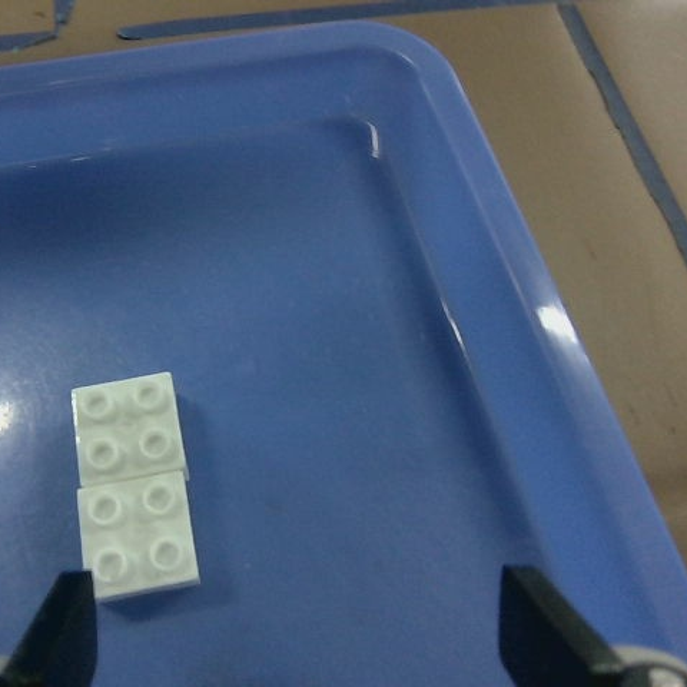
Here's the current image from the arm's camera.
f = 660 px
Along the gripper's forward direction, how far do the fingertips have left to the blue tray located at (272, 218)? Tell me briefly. About 11.1 cm, forward only.
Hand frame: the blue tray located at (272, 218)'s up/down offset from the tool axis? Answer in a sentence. Offset is 9.8 cm up.
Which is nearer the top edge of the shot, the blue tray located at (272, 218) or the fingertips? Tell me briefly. The blue tray located at (272, 218) is nearer the top of the shot than the fingertips.
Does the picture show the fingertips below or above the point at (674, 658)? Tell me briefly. The fingertips appear above the point at (674, 658) in the picture.
